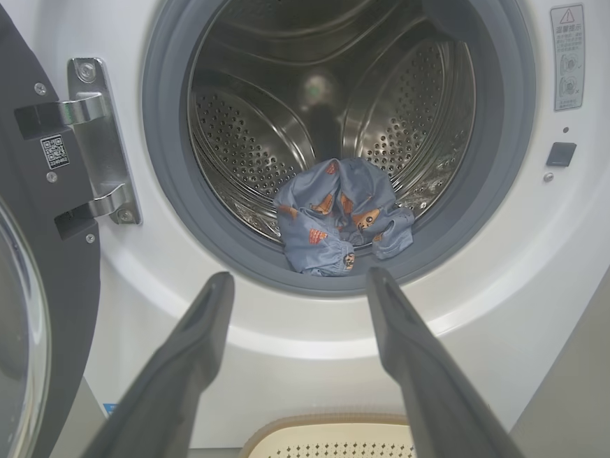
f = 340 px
| farthest of the spot at x=67, y=365 and the spot at x=344, y=54 | the spot at x=344, y=54 |
| distance from camera to the spot at x=139, y=52 | 27 centimetres |
| viewer distance to the spot at x=387, y=312 | 9 centimetres |
| the spot at x=268, y=169-the spot at x=532, y=341 closer to camera | the spot at x=532, y=341 |
| the spot at x=532, y=341 to the spot at x=268, y=169 straight line | 53 centimetres |
